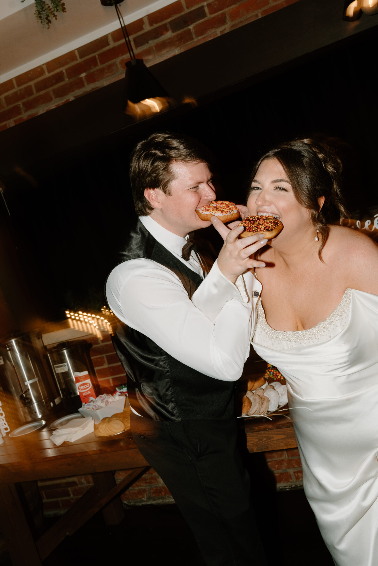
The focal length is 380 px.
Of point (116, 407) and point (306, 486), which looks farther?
point (116, 407)

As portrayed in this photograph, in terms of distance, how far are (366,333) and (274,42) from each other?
212cm

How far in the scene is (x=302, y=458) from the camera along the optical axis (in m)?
1.77

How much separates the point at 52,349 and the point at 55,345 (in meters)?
0.16

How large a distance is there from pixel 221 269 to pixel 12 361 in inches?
87.8

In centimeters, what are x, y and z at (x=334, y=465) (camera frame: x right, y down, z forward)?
(60, 76, 158)

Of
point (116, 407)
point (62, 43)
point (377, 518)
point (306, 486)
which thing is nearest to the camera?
point (377, 518)

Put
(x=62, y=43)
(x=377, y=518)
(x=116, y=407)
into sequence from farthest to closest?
(x=62, y=43) → (x=116, y=407) → (x=377, y=518)

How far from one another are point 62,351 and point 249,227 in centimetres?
202

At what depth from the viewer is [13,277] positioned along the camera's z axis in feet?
11.1

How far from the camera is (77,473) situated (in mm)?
2271

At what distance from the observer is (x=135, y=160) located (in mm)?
1945

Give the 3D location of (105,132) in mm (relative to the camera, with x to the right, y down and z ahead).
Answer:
(-654, -1188, 2967)

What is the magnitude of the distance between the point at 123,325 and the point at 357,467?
115 centimetres

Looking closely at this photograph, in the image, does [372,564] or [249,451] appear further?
[249,451]

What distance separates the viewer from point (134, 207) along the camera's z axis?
3.01 meters

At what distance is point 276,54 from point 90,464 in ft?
9.48

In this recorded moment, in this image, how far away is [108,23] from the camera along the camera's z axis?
2.93 meters

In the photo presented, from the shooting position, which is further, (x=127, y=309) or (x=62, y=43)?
(x=62, y=43)

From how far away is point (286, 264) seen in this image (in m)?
1.78

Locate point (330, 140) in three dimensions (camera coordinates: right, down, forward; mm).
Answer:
(942, -953, 2547)

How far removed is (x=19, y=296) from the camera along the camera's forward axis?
11.1 ft

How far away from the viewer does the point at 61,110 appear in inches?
123
